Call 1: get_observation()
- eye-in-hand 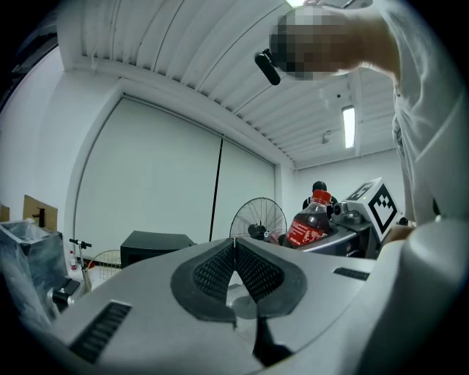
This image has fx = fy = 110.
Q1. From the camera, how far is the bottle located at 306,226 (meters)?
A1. The camera depth at the bottle located at 306,226 is 0.14 metres.

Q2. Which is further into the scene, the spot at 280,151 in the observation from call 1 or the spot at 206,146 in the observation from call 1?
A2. Given the spot at 280,151 in the observation from call 1 and the spot at 206,146 in the observation from call 1, the farther one from the lens is the spot at 280,151 in the observation from call 1.

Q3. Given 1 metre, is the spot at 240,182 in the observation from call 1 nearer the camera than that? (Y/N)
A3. N

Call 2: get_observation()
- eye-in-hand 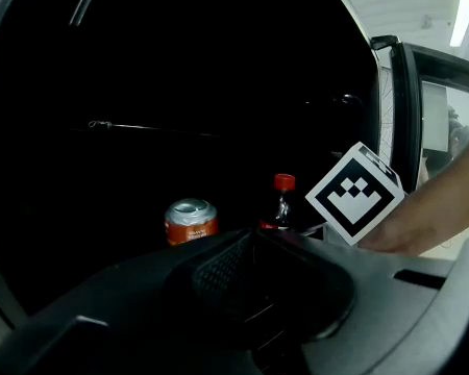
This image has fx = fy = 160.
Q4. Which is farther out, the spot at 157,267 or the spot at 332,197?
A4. For the spot at 157,267 versus the spot at 332,197, the deeper object is the spot at 332,197.

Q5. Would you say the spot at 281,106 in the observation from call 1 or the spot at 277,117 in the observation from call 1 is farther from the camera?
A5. Between the spot at 281,106 in the observation from call 1 and the spot at 277,117 in the observation from call 1, the more distant from the lens is the spot at 277,117 in the observation from call 1.

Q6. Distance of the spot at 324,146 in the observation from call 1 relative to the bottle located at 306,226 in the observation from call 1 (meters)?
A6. Measured point to point, the bottle located at 306,226 in the observation from call 1 and the spot at 324,146 in the observation from call 1 are 3.25 metres apart.

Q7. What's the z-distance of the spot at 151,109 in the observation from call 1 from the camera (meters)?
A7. The distance between the camera and the spot at 151,109 in the observation from call 1 comes out to 1.13 metres.

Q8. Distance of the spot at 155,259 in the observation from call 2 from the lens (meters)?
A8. The distance between the camera and the spot at 155,259 in the observation from call 2 comes out to 0.08 metres.

